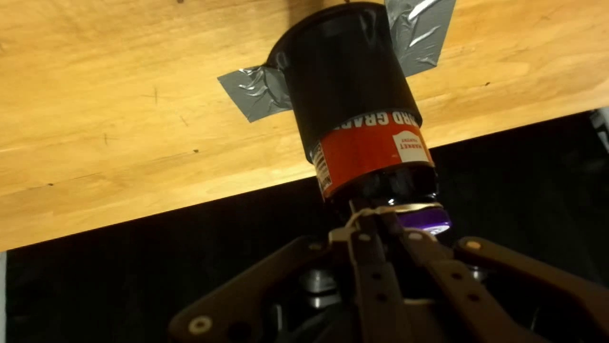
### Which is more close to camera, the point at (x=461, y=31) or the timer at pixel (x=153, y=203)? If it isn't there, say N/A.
N/A

### Give the pixel coordinates of a dark cylindrical jar. If it isn't there, say N/A.
(x=376, y=155)

### Give the pixel coordinates of a black cylindrical holder. If it isn't there, say N/A.
(x=347, y=71)

